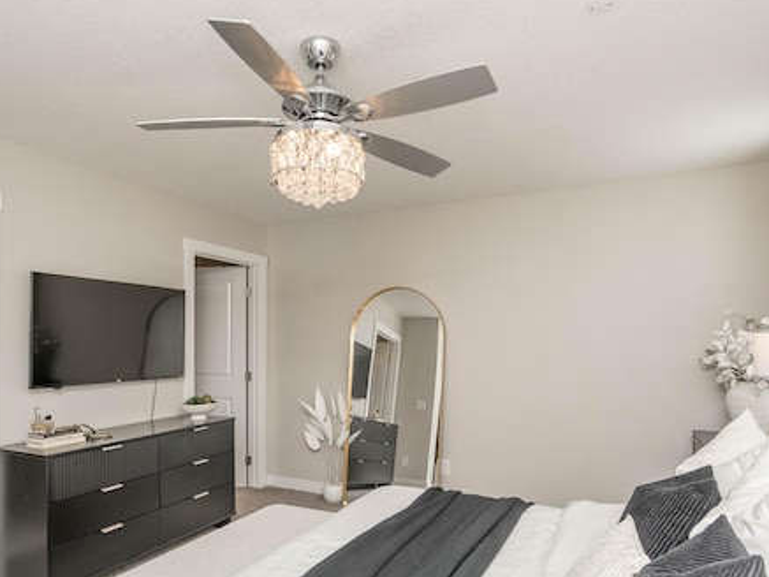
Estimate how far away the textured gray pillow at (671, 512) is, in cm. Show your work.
Edges: (621, 519), (712, 468)
Real size ~ 33.5 cm
Size in the image = sqrt((712 - 621)**2 + (519 - 468)**2) = 104 px
Focal length ~ 540 px
Distance = focal length * real size / size in the image = 540 * 33.5 / 104 = 173.9 cm
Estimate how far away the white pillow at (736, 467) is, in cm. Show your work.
Edges: (764, 444), (721, 495)
Real size ~ 23.5 cm
Size in the image = sqrt((764 - 721)**2 + (495 - 444)**2) = 67 px
Distance = focal length * real size / size in the image = 540 * 23.5 / 67 = 189.4 cm
